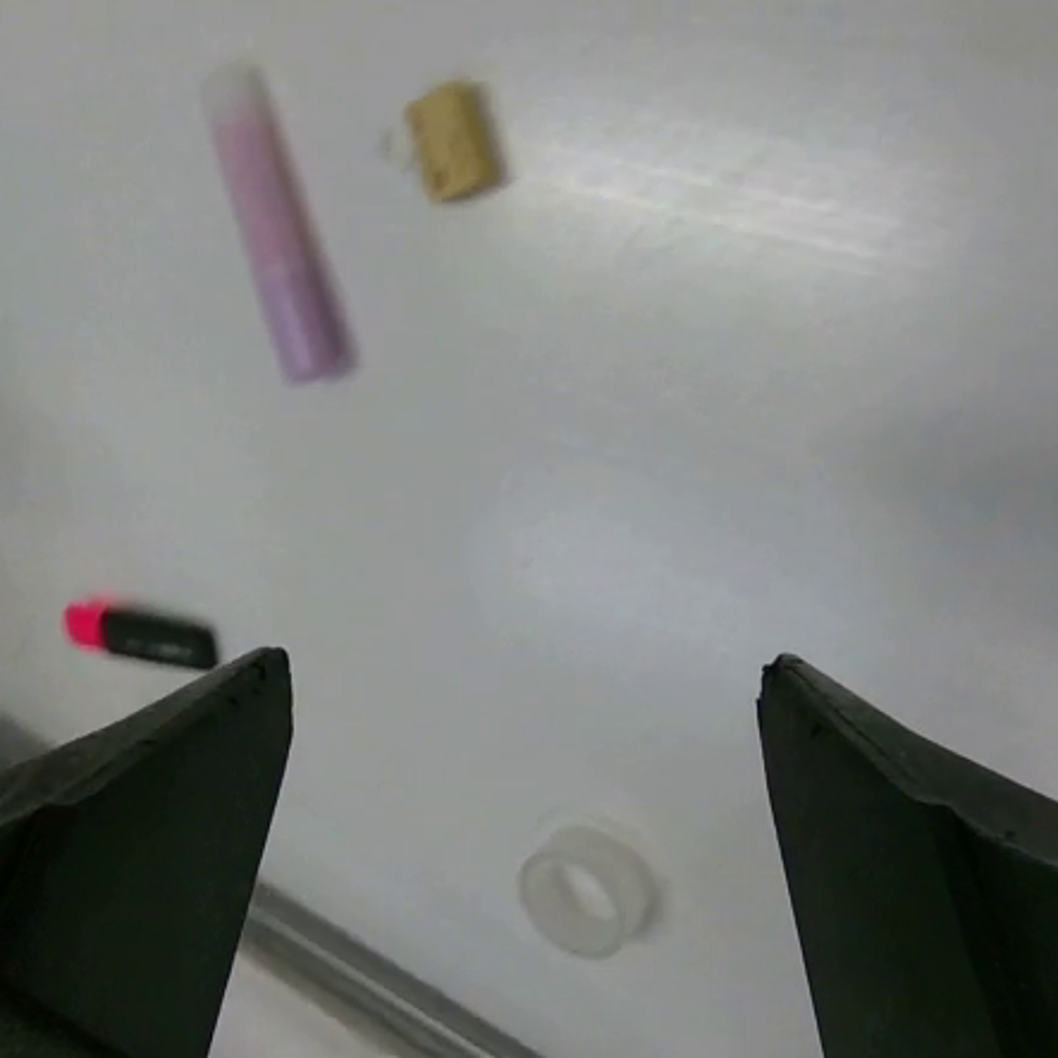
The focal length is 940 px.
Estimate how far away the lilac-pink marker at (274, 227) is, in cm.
36.1
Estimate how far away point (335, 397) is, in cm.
38.2
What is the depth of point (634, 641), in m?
0.344
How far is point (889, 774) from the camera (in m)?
0.094
